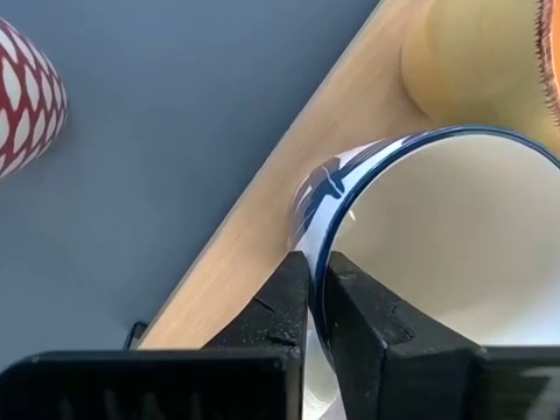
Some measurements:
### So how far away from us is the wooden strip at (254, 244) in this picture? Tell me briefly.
Roughly 209mm from the viewpoint.

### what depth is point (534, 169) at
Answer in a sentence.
The camera is 107mm from point (534, 169).

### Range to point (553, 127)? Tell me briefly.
Roughly 111mm.

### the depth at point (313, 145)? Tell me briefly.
Close to 204mm.

